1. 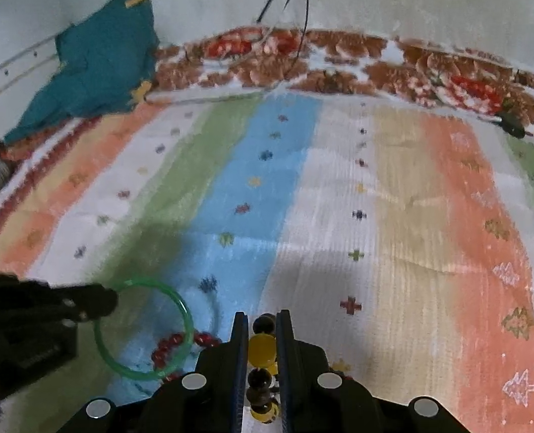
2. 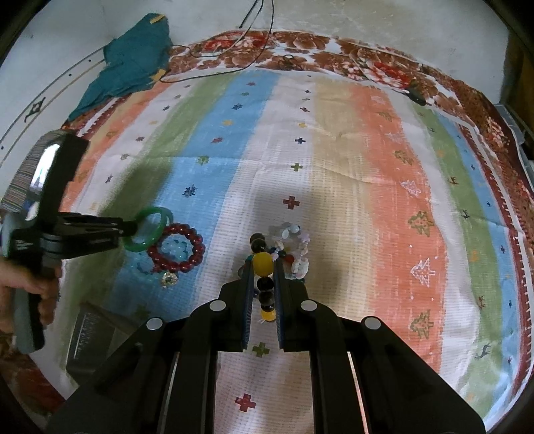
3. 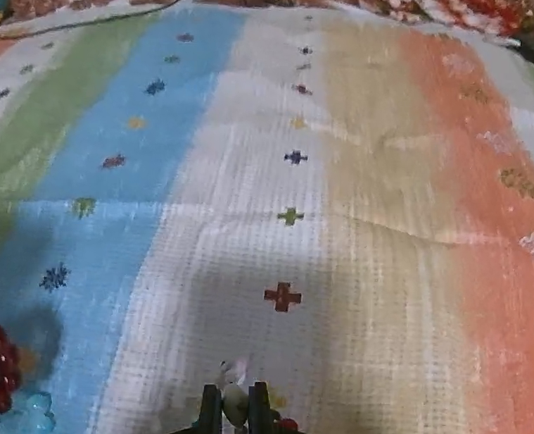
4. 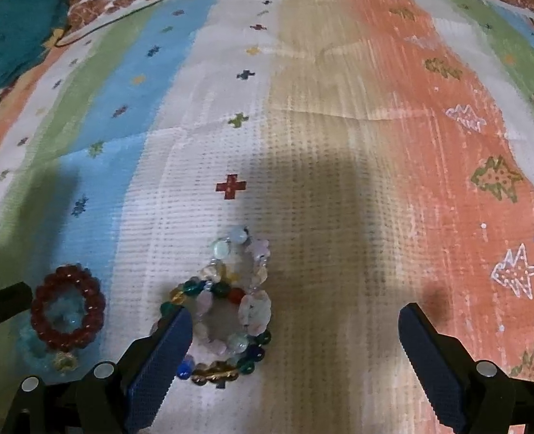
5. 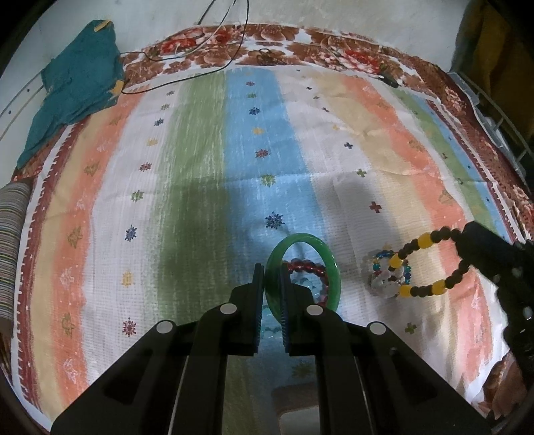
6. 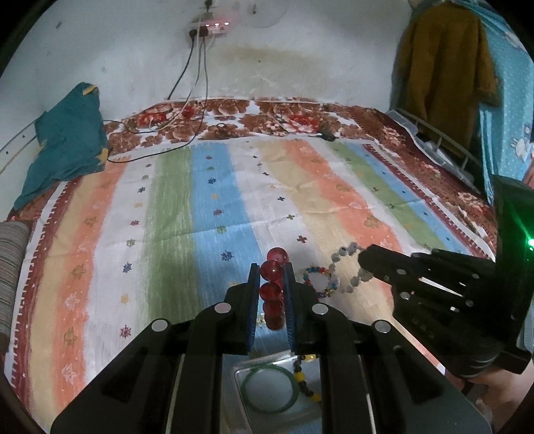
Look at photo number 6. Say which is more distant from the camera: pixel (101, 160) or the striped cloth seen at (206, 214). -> The more distant is pixel (101, 160).
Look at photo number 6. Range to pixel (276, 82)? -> 856mm or so.
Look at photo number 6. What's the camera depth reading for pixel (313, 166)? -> About 608mm from the camera.
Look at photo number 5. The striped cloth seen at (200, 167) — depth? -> Approximately 281mm.
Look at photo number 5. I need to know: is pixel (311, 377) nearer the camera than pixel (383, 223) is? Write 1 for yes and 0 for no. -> 1
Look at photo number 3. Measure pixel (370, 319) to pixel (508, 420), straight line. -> It comes to 100mm.
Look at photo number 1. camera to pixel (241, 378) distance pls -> The depth is 80mm.
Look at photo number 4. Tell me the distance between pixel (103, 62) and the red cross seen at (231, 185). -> 343mm
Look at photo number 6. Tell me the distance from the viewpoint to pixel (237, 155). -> Its depth is about 609mm.
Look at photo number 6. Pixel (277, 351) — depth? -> Looks like 245mm.
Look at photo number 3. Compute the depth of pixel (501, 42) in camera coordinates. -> 563mm from the camera.
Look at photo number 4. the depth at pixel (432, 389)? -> Looks like 72mm.
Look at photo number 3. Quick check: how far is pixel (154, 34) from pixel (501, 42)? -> About 502mm apart.
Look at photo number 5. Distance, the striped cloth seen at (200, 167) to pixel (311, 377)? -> I get 306mm.
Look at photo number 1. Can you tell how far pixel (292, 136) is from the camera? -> It's roughly 502mm from the lens.
